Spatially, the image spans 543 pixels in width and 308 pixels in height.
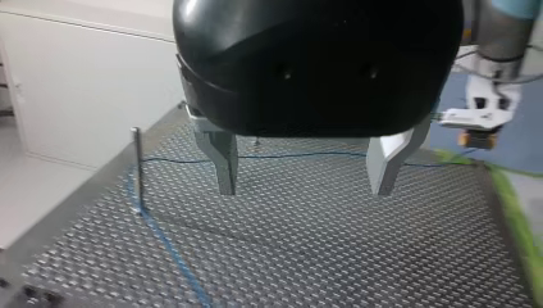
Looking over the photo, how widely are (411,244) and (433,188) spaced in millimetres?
221

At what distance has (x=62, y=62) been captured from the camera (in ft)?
5.31

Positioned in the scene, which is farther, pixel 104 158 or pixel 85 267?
pixel 104 158

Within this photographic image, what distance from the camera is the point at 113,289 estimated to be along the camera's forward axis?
20.52 inches

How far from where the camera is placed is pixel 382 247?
66.3 centimetres

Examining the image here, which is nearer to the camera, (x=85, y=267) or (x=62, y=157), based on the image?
(x=85, y=267)

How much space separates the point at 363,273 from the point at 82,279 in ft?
1.32

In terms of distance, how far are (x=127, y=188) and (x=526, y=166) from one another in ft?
3.19

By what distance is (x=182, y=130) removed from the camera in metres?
0.93

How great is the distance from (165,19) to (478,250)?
1.41m

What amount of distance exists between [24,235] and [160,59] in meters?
1.08

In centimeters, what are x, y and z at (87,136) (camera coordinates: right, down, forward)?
(-86.3, -13.5, 179.1)

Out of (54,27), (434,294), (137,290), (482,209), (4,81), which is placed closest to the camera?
(137,290)

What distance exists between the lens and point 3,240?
4.738ft

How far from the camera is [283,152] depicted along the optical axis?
2.966 feet

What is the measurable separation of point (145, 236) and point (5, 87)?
1869 mm

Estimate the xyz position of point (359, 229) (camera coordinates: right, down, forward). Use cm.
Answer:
(14.9, 11.3, 69.8)

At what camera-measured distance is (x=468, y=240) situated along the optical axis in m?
0.71

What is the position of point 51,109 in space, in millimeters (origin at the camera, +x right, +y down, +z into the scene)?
(-1007, -253, 1755)

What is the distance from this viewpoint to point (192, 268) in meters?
0.57

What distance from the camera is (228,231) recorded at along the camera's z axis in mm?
647

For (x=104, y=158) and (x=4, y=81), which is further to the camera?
(x=4, y=81)

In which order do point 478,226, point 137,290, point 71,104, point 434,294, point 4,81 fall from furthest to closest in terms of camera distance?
point 4,81 > point 71,104 > point 478,226 > point 434,294 > point 137,290
